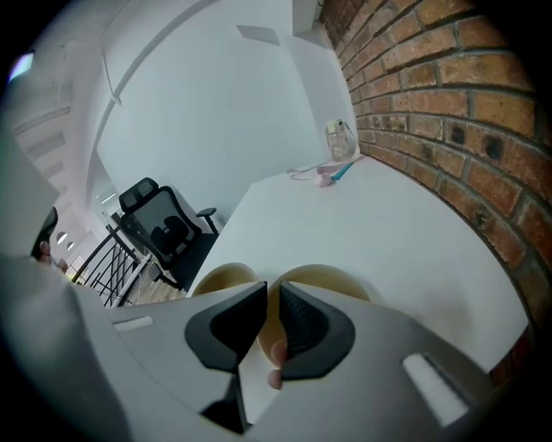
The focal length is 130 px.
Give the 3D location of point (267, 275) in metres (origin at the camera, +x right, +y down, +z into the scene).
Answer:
(-0.013, 0.099, 0.215)

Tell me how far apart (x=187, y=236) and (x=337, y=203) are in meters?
1.251

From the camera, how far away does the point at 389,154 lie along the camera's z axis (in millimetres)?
333

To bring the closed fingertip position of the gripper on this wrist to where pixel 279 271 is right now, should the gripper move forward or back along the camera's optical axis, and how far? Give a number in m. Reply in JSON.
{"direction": "forward", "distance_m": 0.108}

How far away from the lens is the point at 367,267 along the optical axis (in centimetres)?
16.0

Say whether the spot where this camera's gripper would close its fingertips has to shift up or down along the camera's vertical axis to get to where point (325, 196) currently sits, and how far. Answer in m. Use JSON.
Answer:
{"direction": "up", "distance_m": 0.116}

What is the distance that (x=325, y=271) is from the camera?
14.0 centimetres

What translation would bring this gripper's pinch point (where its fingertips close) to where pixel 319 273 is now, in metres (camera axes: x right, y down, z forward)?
(0.060, 0.012, 0.037)

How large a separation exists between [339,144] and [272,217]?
0.444 m

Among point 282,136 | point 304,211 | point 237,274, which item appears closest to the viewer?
point 237,274

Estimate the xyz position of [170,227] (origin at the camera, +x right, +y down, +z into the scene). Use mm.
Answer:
(-906, 76, 946)

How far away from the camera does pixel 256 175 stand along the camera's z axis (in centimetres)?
86.0

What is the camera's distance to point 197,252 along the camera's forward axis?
96.5 centimetres

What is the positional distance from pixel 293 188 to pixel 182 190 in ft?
3.493

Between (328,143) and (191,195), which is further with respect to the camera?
(191,195)

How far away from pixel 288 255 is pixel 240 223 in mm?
220

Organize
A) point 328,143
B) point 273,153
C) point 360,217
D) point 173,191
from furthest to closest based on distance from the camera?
1. point 173,191
2. point 273,153
3. point 328,143
4. point 360,217

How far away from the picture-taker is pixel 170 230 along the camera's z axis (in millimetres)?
942

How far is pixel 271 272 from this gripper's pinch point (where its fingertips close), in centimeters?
11.9

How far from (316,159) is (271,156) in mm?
275

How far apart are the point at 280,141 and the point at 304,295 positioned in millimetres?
805

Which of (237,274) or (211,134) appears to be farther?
(211,134)

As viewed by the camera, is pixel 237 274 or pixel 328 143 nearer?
pixel 237 274

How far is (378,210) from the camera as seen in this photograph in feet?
0.774

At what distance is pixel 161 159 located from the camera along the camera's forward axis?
0.844 m

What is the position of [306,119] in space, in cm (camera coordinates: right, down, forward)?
(17.4, -54.6, 60.4)

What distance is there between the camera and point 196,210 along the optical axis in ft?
3.724
